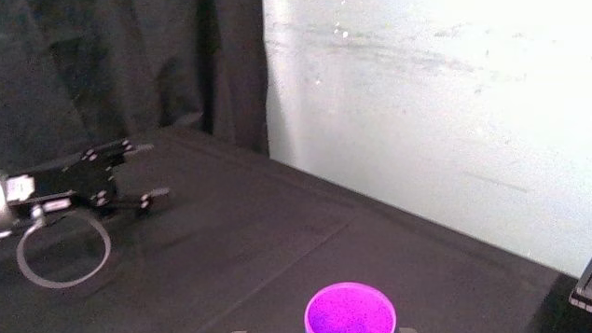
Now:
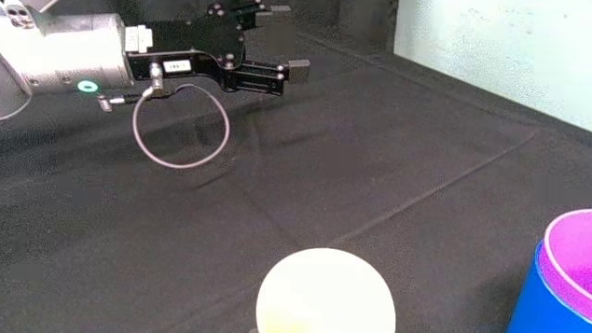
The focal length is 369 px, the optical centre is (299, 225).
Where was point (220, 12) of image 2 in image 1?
[92, 157]
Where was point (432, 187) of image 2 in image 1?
[279, 269]
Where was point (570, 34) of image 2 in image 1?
[388, 128]
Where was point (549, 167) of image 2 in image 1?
[364, 240]
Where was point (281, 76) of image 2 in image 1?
[145, 203]
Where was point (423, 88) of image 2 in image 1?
[279, 183]
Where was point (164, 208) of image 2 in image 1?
[54, 322]
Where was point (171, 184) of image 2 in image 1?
[61, 298]
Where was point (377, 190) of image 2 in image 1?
[237, 278]
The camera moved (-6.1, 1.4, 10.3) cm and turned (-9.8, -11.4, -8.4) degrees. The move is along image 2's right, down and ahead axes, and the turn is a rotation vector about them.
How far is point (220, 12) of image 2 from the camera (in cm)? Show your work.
In image 1: (92, 157)
Lens distortion: small
Without the rotation = (92, 157) rotated by (9.8, 11.4, 8.4) degrees = (188, 74)
Shift in y = 74 - 12 = 62 px
Pixels from centre = 74 - 225 = -151 px
Depth = (focal length * move down - pixels from centre * move ahead) / shift = (369 * 1.4 - (-151) * 10.3) / 62 = (516.6 - (-1555.3)) / 62 = 2071.9 / 62 = 33.4 cm
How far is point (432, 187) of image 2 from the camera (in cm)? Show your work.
In image 1: (279, 269)
Lens distortion: small
Without the rotation = (279, 269) rotated by (9.8, 11.4, 8.4) degrees = (351, 208)
Shift in x = 351 - 432 = -81 px
Pixels from centre = 351 - 299 = 52 px
Depth = (focal length * move right - pixels from centre * move ahead) / shift = (369 * (-6.1) - 52 * 10.3) / (-81) = (-2250.9 - 535.6) / (-81) = -2786.5 / (-81) = 34.4 cm
